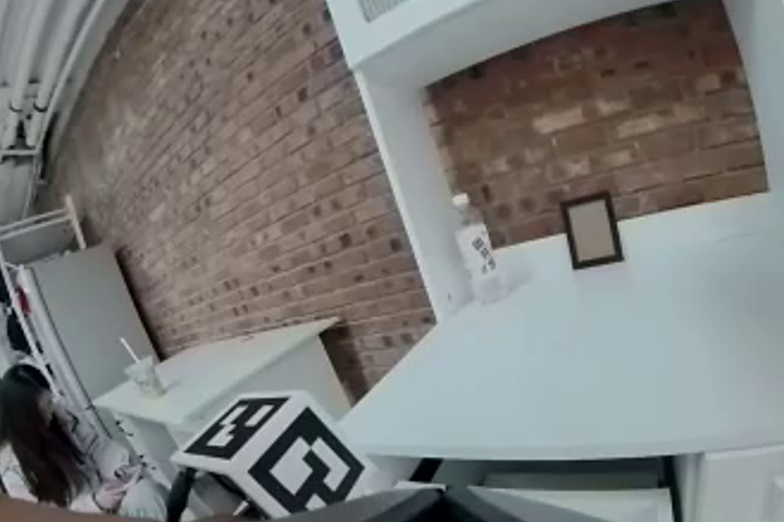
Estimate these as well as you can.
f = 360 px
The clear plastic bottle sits 0.70m from the camera.
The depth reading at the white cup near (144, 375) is 0.88m.
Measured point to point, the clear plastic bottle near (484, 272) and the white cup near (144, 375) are 1.03m apart.
